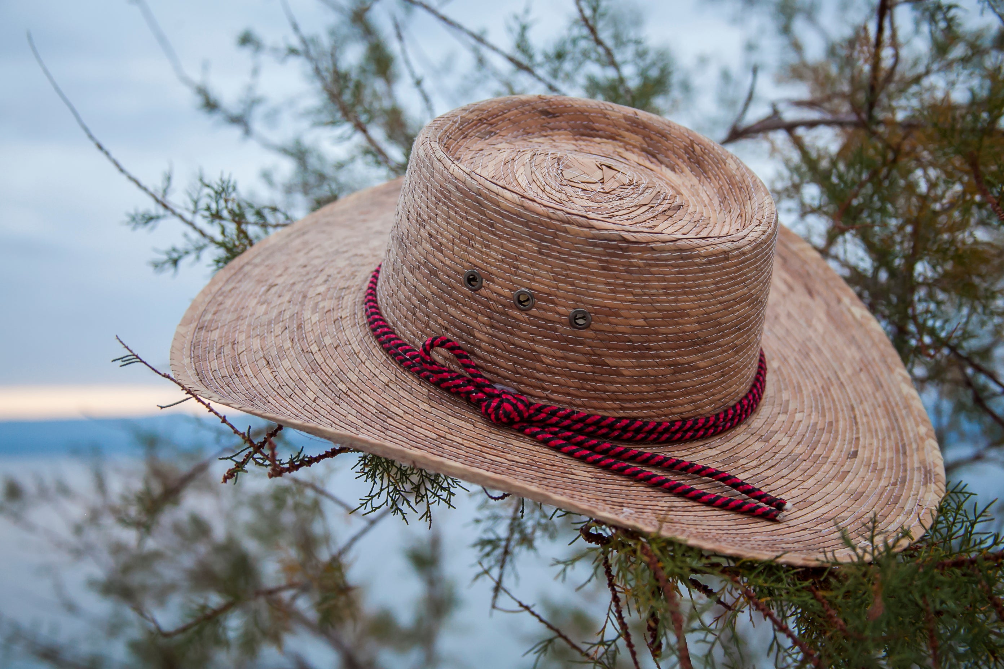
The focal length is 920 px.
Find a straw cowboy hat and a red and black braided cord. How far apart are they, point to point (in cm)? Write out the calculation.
Straw cowboy hat: pixel (580, 336), depth ~ 40.1 cm
Red and black braided cord: pixel (588, 426), depth ~ 41.1 cm
Gap across the image ~ 4.1 cm
Depth gap = 41.1 - 40.1 = 1.0 cm
Straight-line distance = sqrt(gap across the image**2 + depth gap**2) = sqrt(4.1**2 + 1.0**2) = 4.2 cm
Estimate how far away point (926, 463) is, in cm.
46.9
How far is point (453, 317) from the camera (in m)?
0.415
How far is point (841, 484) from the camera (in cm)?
44.7
